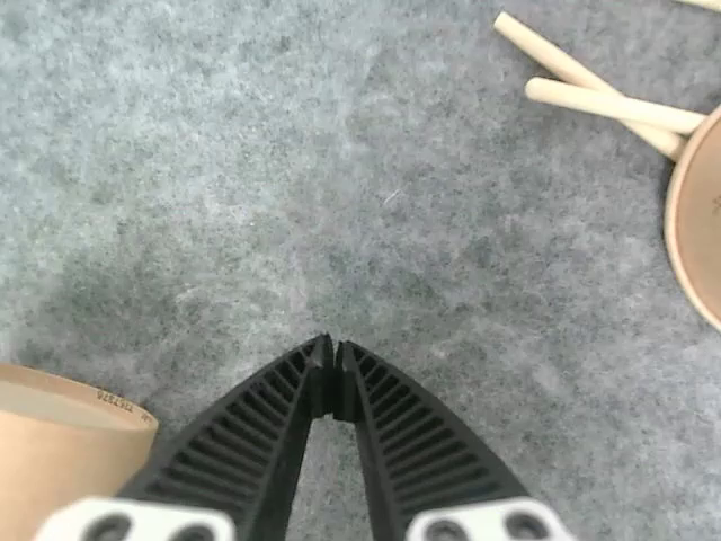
Straight-line distance, the spot at pixel (148, 149) to the spot at pixel (313, 482), in centimetres? Reply in plain English.
Answer:
Just about 10.3 cm.
If you measured straight from the spot at pixel (313, 25) to the spot at pixel (637, 73) with a ruler, what would you get, in centimetres? Reply in plain English.
Answer:
My estimate is 9.2 cm.
Would you say the spot at pixel (460, 81) sits under 30 cm away from the camera? Return a boolean.
Answer:
True
Has the spot at pixel (309, 514) got more than 30 cm of space between it and the camera? Return a boolean.
Answer:
False
I want to know how far the spot at pixel (313, 25) is from the camera. (in centimetres) Reply in plain English.
Answer:
That's 14.7 cm.
Tell me the distance between the camera and the spot at pixel (147, 65). (in centimetres) Reply in plain English.
Answer:
I'd estimate 14.8 cm.
